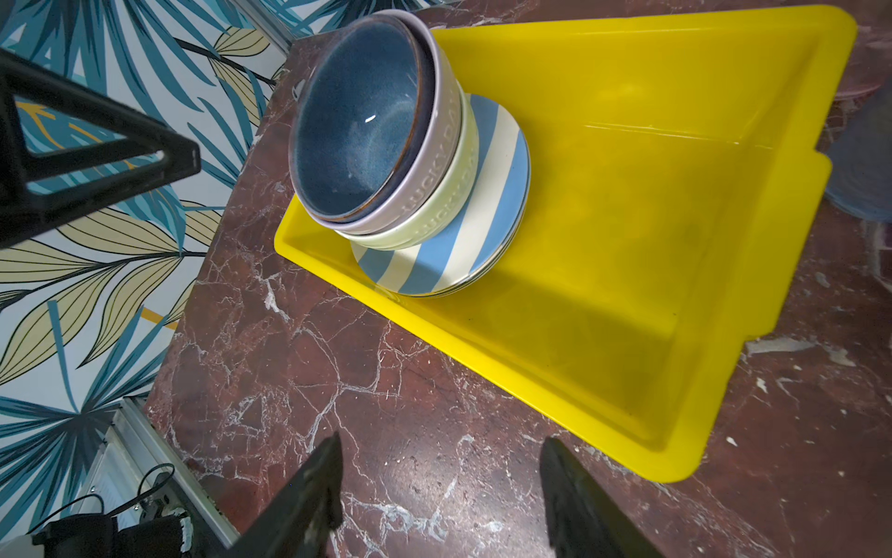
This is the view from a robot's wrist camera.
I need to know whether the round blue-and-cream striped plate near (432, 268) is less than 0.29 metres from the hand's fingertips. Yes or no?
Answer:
Yes.
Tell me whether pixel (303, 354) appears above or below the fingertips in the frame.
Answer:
Above.
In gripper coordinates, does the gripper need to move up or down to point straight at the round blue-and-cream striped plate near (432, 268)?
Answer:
Down.
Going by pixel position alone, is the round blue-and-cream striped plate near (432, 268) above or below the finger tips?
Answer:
Above.
